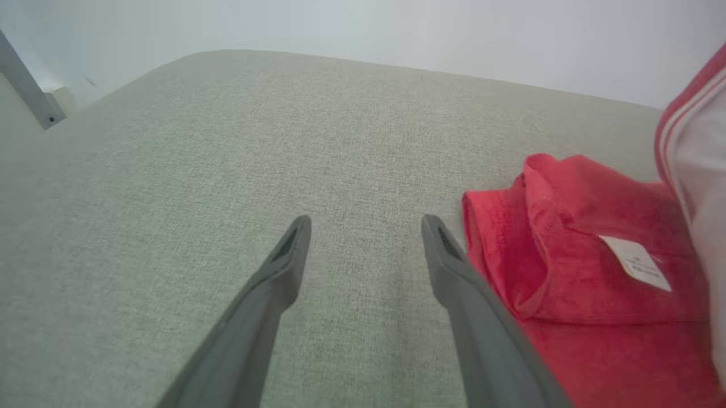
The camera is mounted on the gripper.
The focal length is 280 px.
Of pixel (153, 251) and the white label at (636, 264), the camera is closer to the white label at (636, 264).
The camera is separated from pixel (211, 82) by 303 millimeters.
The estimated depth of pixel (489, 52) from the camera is 542 millimeters.
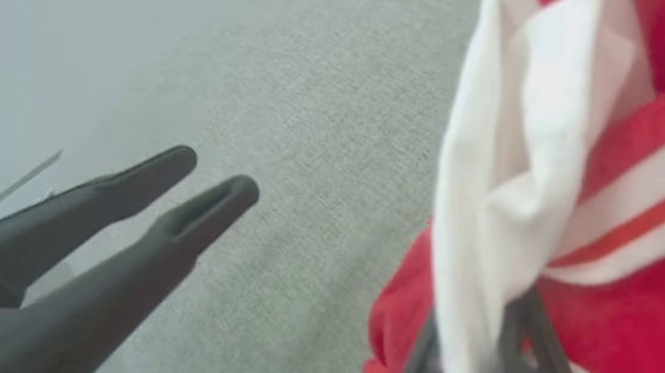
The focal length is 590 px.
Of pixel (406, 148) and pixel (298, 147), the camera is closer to pixel (406, 148).
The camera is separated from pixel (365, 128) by 293 millimeters.
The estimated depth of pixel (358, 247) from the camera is 245 millimeters.
